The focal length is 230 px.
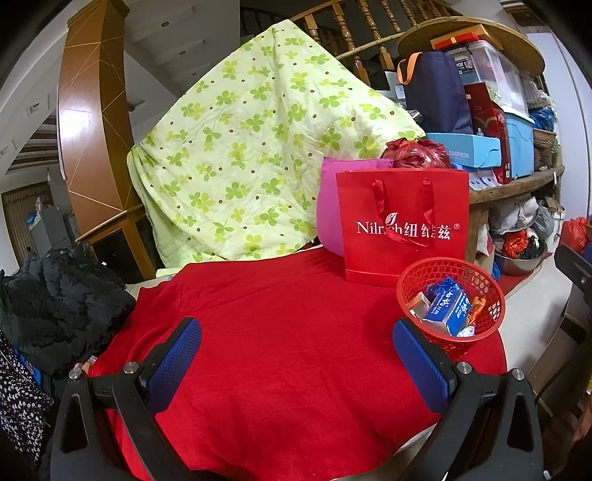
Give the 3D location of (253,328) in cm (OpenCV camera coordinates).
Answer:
(-11.6, 20.9, 60.3)

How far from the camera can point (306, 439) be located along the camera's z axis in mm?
288

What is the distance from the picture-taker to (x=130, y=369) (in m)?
0.062

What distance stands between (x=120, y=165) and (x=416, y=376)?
1370 mm

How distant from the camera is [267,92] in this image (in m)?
1.019

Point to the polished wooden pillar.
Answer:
(94, 122)

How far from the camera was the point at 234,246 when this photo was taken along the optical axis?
1.066 meters

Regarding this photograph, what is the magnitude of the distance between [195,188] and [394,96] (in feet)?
4.169

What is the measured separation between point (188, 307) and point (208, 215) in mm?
531

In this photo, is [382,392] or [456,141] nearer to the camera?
[382,392]

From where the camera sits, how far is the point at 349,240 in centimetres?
62.8

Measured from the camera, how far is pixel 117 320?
1.847ft

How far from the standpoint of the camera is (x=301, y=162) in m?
1.005

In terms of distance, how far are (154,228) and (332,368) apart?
3.816 ft

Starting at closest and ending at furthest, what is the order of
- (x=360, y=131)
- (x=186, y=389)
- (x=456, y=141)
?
1. (x=186, y=389)
2. (x=456, y=141)
3. (x=360, y=131)

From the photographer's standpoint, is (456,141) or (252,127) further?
(252,127)

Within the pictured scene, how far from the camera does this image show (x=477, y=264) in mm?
782

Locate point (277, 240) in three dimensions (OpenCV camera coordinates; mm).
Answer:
(-88, -66, 1108)
